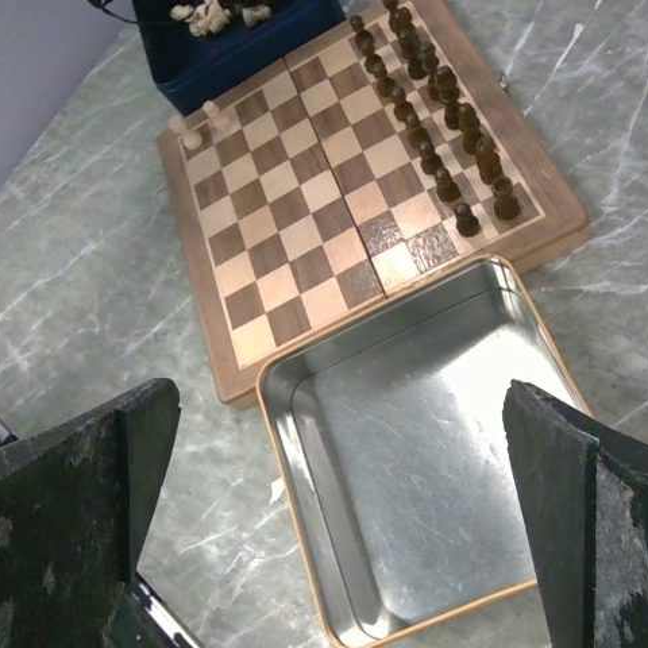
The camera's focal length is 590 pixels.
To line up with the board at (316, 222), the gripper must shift left.
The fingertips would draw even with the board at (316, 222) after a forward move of 26.9 centimetres.
